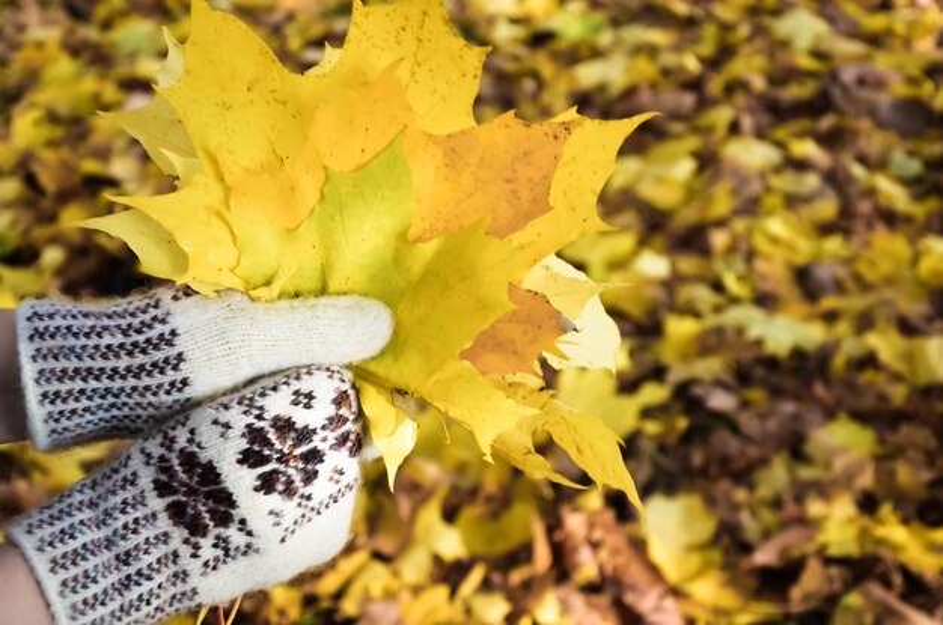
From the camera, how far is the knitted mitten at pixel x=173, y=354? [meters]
0.755 meters
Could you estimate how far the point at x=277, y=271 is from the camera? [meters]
0.741 meters
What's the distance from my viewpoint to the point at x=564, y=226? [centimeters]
74.8 centimeters
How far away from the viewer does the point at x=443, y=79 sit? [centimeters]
73.7 centimeters
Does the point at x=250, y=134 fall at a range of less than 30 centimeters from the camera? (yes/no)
No
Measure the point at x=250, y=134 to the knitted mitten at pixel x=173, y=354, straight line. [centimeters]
12.0 centimeters
